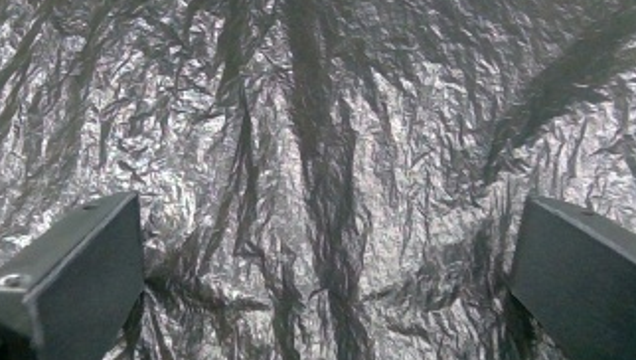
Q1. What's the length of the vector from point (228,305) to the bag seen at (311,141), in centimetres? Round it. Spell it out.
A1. Six centimetres.

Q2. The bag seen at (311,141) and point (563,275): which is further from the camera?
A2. The bag seen at (311,141).

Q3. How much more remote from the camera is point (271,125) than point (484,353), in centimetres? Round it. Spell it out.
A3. Three centimetres.

